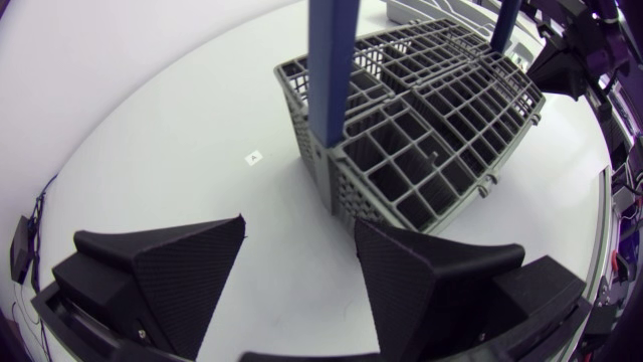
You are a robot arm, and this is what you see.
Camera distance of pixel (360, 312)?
Its depth is about 16.8 centimetres.
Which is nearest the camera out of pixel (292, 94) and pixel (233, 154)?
Pixel (292, 94) is closer.
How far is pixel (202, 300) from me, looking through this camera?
Roughly 6.5 centimetres from the viewpoint.
